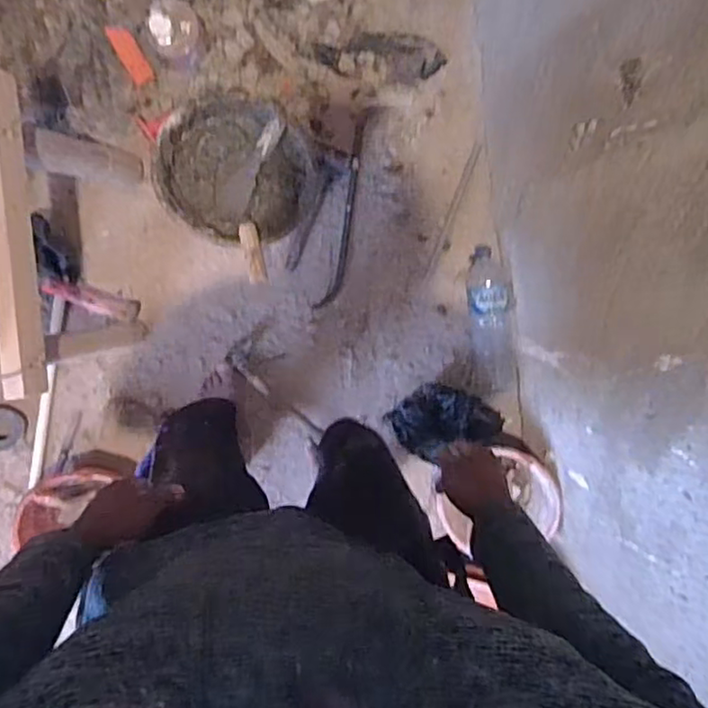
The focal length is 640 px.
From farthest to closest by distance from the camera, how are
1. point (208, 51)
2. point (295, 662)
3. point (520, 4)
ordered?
1. point (208, 51)
2. point (520, 4)
3. point (295, 662)

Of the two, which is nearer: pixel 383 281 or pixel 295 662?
pixel 295 662

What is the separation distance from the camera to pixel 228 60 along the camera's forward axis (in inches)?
51.79

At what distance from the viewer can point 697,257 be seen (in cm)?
81.7

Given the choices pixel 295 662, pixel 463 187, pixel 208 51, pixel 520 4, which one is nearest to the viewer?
pixel 295 662

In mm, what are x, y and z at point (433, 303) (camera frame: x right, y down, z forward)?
(179, -115, 1477)

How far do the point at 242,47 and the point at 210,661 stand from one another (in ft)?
4.319

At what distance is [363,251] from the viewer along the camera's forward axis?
1429 mm

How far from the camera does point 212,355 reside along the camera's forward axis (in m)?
1.374

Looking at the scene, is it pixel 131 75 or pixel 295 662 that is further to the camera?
pixel 131 75

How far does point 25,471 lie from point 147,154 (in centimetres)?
72.6

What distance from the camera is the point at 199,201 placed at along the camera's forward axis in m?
1.230

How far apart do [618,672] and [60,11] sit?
56.48 inches

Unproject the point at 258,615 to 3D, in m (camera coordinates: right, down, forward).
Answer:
(-0.046, 0.124, 0.299)

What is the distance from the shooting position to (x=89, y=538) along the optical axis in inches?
22.12

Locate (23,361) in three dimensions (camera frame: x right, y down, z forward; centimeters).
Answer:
(-49.3, 1.1, 93.2)

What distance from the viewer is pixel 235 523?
0.585m

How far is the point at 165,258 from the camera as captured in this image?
1.355 metres

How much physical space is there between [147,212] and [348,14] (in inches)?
22.88

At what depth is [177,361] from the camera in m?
1.375

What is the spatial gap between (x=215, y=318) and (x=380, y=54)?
0.660m

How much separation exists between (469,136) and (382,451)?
2.728 ft
